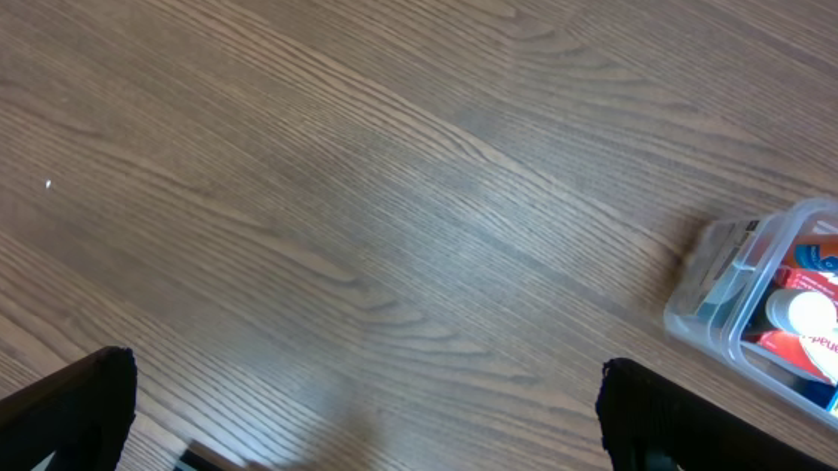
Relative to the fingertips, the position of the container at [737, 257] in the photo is higher.
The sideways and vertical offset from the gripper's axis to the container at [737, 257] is 28.2 cm to the right and 12.4 cm down.
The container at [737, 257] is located 39.0 cm from the end effector's fingertips.
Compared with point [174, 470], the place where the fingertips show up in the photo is higher.
